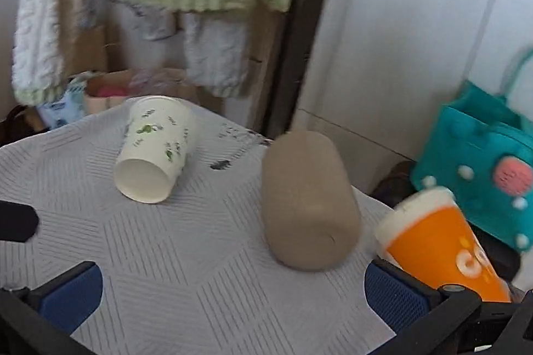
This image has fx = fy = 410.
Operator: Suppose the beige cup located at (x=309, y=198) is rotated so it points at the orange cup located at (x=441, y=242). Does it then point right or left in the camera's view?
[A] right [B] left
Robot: A
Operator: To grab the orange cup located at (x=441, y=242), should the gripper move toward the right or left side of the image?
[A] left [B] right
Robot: B
